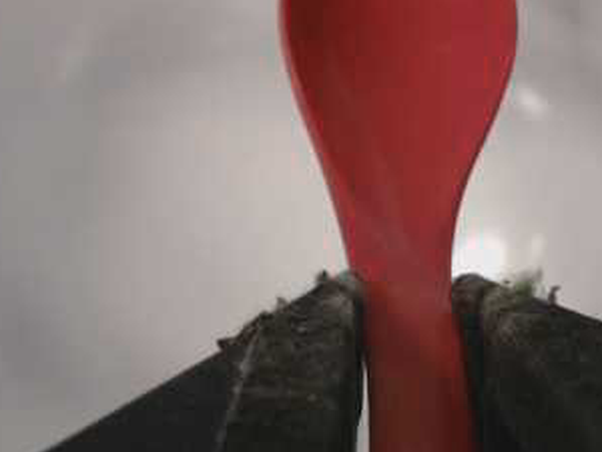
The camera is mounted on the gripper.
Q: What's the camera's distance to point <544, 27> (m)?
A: 0.252 metres
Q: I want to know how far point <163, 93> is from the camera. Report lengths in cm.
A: 26.6 centimetres
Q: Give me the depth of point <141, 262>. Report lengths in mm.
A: 267 millimetres
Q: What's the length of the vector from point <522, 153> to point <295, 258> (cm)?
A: 5.1 centimetres
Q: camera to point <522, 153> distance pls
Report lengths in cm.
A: 26.1 centimetres
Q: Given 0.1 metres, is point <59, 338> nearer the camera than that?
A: no
